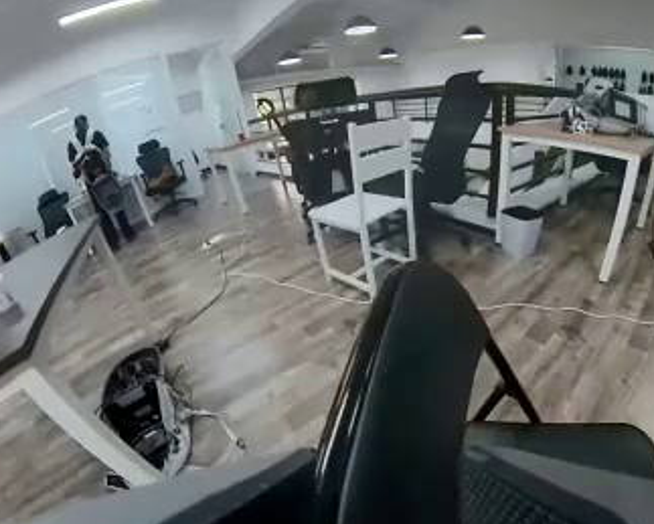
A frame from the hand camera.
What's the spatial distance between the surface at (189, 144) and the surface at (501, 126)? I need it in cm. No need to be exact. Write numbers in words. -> four hundred sixty-one centimetres
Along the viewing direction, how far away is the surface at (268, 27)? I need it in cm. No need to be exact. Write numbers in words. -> three hundred sixty-eight centimetres
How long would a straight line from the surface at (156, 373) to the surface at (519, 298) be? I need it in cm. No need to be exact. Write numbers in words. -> one hundred seventy-six centimetres
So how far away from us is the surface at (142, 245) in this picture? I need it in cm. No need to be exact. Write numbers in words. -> three hundred forty-six centimetres
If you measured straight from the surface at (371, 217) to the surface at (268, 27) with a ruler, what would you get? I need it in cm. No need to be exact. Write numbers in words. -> three hundred eighty-three centimetres
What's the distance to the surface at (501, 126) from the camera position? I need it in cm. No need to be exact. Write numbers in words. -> one hundred seventy centimetres
